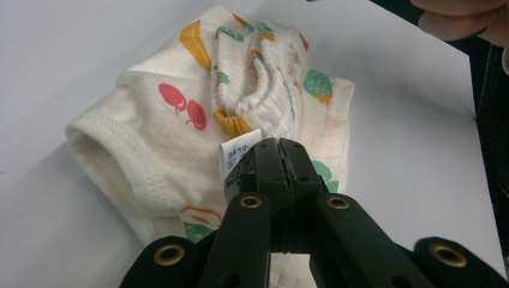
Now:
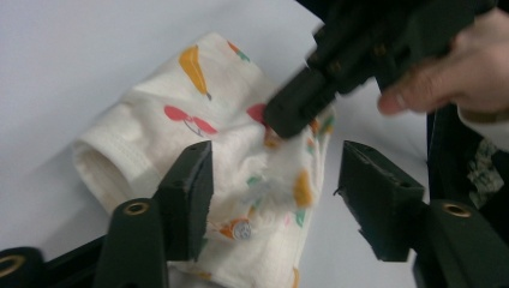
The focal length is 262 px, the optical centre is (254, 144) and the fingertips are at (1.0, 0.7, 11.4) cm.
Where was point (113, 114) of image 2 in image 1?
[106, 97]
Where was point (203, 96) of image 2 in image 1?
[207, 72]
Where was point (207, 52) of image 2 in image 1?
[209, 26]
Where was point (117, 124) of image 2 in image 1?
[109, 105]
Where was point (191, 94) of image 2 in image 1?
[193, 70]
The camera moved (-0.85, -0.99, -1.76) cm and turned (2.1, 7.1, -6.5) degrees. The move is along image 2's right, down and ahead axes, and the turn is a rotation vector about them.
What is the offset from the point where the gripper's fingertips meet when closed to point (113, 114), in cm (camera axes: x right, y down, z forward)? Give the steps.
In image 1: (106, 97)
Lens distortion: small
Corrected for the turn = (106, 97) rotated by (-2.1, -7.1, 6.5) degrees = (68, 84)
Shift in x = 68 − 113 = -45 px
Pixels from centre = 68 − 254 = -186 px
Depth = (focal length × move right − pixels from centre × move ahead) ÷ shift = (262 × (-0.85) − (-186) × (-1.76)) ÷ (-45) = (-222.7 − 327.36) ÷ (-45) = -550.06 ÷ (-45) = 12.2 cm
Right of the camera = (x − centre x) × depth ÷ focal length = (113 − 254) × 12.2 ÷ 262 = -6.6 cm
Down from the camera = (y − centre y) × depth ÷ focal length = (114 − 144) × 12.2 ÷ 262 = -1.4 cm
Offset = (right, down, depth) − fingertips = (-6.6, -1.4, 12.2) − (1.0, 0.7, 11.4) = (-7.6, -2.1, 0.8) cm
Between the fingers? no
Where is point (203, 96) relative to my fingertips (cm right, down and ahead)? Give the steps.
In image 1: (207, 72)
Lens distortion: small
Corrected for the turn = (207, 72) rotated by (-2.1, -7.1, 6.5) degrees = (181, 74)
Shift in x = 181 − 203 = -22 px
Pixels from centre = 181 − 254 = -73 px
Depth = (focal length × move right − pixels from centre × move ahead) ÷ shift = (262 × (-0.85) − (-73) × (-1.76)) ÷ (-22) = (-222.7 − 128.48) ÷ (-22) = -351.18 ÷ (-22) = 16.0 cm
Right of the camera = (x − centre x) × depth ÷ focal length = (203 − 254) × 16.0 ÷ 262 = -3.1 cm
Down from the camera = (y − centre y) × depth ÷ focal length = (96 − 144) × 16.0 ÷ 262 = -2.9 cm
Offset = (right, down, depth) − fingertips = (-3.1, -2.9, 16.0) − (1.0, 0.7, 11.4) = (-4.1, -3.6, 4.6) cm
Between the fingers? no
